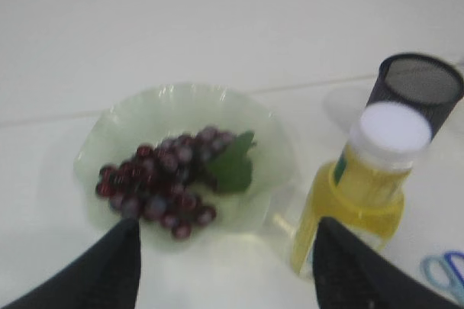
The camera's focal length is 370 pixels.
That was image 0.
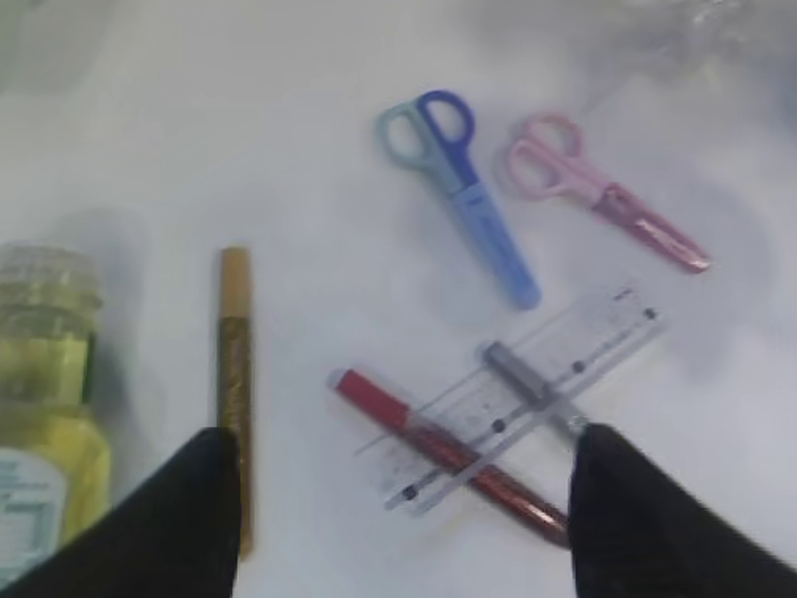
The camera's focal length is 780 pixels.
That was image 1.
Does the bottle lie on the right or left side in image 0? right
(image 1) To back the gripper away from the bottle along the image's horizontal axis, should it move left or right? right
